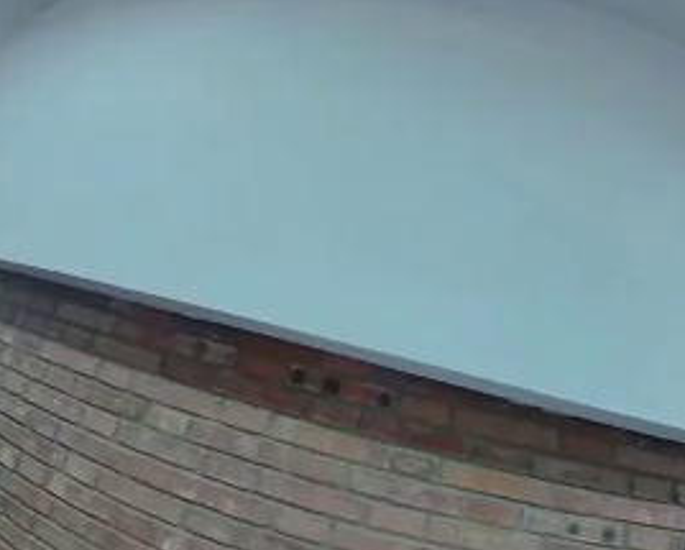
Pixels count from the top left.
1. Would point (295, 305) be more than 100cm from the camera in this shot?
Nope.
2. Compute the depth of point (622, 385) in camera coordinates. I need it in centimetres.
Point (622, 385) sits about 57.8cm away.
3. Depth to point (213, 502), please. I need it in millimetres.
703mm or so.
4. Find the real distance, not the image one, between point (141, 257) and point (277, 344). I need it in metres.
It's about 0.363m.
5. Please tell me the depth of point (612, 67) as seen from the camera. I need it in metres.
The camera is 1.098m from point (612, 67).
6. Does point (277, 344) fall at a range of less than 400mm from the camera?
Nope.
